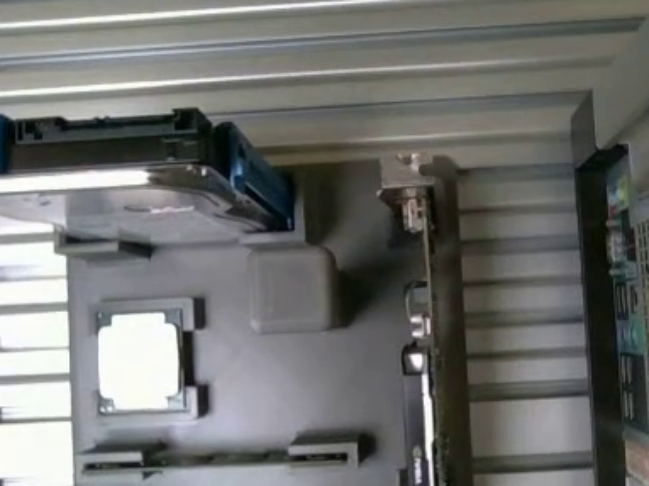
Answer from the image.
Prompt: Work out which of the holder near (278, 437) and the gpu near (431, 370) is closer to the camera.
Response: gpu

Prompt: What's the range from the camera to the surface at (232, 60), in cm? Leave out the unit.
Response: 39.4

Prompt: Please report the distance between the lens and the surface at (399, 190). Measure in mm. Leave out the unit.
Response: 260

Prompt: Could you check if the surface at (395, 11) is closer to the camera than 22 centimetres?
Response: no

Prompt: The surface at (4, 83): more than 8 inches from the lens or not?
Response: yes

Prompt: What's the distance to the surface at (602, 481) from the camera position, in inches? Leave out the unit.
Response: 12.7

